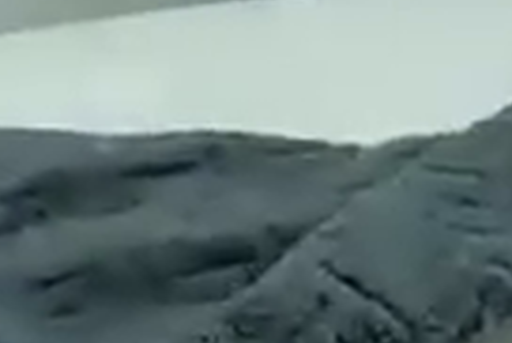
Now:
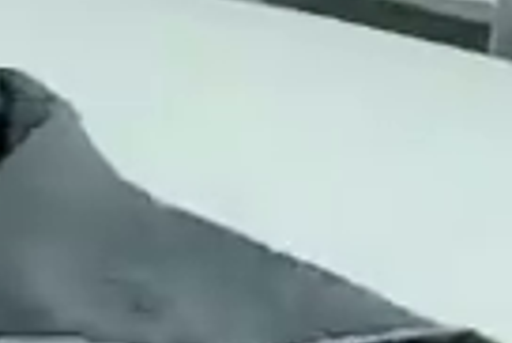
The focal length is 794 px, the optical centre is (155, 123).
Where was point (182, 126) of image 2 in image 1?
[335, 60]
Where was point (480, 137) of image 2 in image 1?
out of view
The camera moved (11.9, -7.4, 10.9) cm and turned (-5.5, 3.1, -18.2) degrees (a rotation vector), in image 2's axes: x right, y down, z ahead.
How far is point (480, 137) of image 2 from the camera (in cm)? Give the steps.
Match in image 1: out of view, so can't triangulate
Depth ~ 66.6 cm
